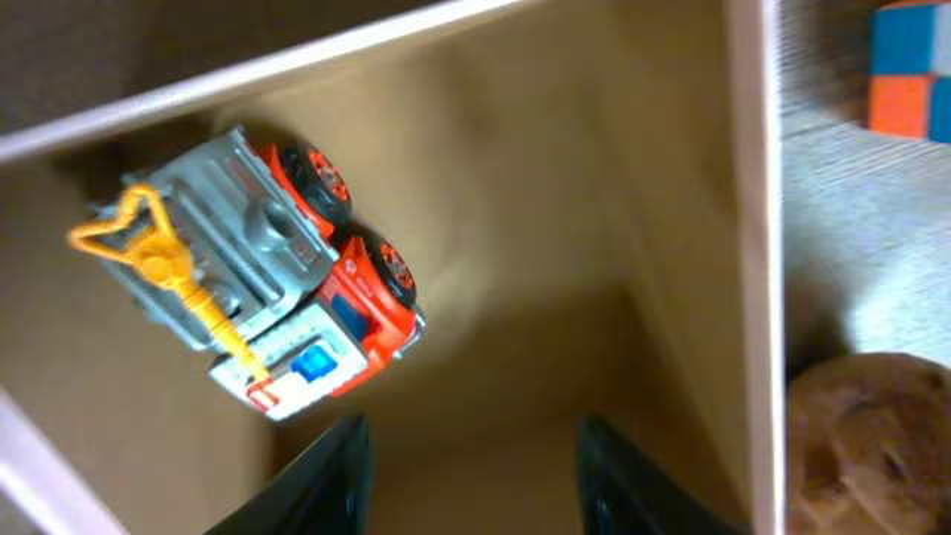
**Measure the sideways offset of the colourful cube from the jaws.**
Right 0.169 m.

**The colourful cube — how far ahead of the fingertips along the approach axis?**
0.126 m.

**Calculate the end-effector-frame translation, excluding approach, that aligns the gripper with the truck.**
Left 0.065 m, up 0.017 m.

